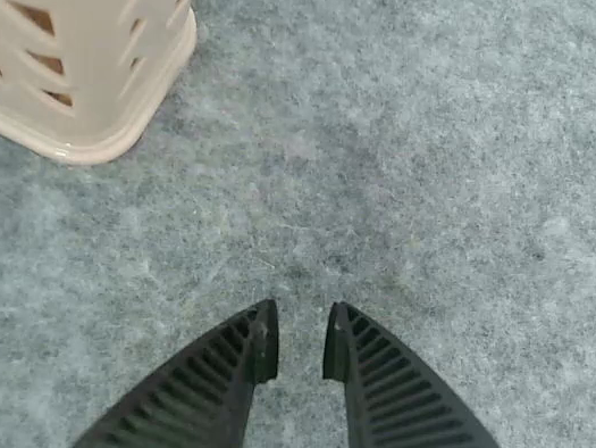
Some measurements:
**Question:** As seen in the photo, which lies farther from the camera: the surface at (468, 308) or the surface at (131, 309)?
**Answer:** the surface at (468, 308)

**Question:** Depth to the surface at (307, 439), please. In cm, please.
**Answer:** 15.3 centimeters

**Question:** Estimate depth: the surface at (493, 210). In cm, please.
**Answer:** 19.6 centimeters

